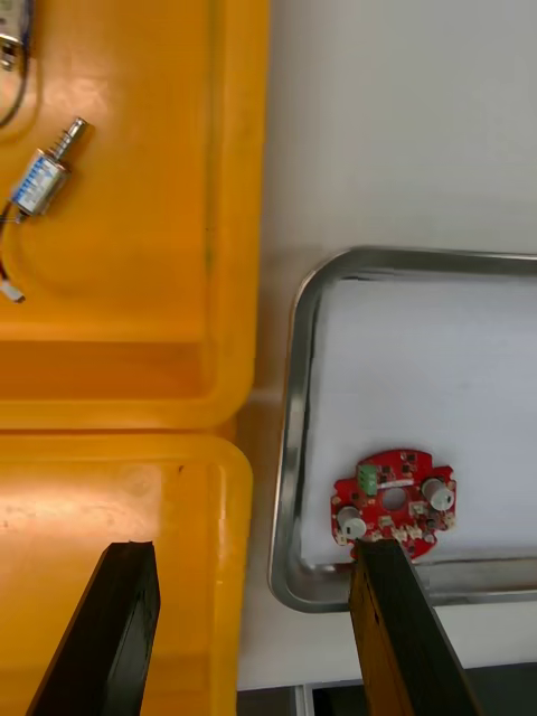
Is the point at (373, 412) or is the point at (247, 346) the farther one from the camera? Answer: point at (373, 412)
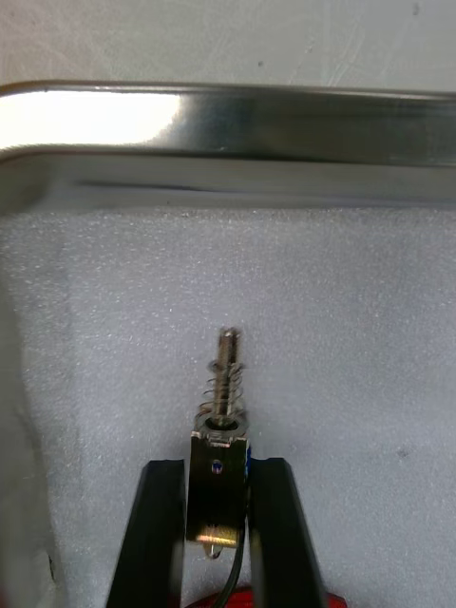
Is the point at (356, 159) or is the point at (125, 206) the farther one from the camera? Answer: point at (125, 206)
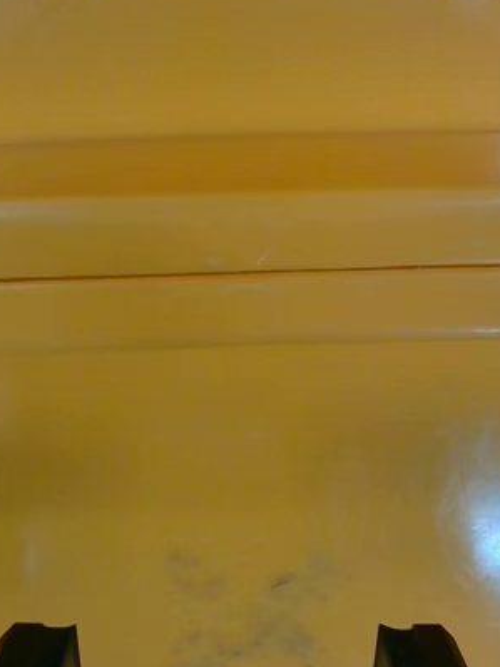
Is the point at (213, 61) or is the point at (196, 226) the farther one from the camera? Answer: point at (213, 61)
